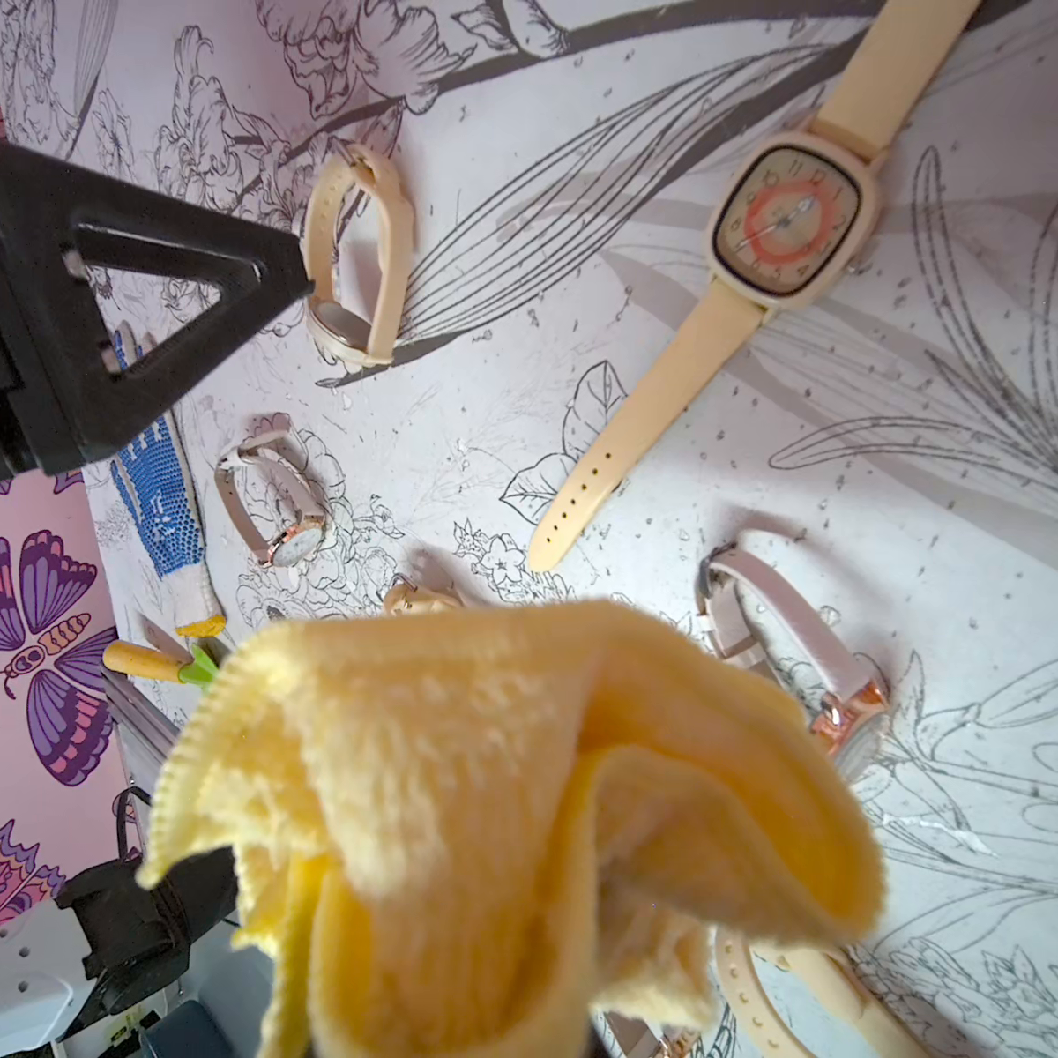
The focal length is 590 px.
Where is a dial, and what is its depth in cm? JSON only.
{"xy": [793, 207], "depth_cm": 14.1}
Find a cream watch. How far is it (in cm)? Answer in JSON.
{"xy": [353, 339], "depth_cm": 25.0}
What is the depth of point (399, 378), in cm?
25.3
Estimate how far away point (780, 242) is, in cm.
14.4
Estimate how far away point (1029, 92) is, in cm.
11.7
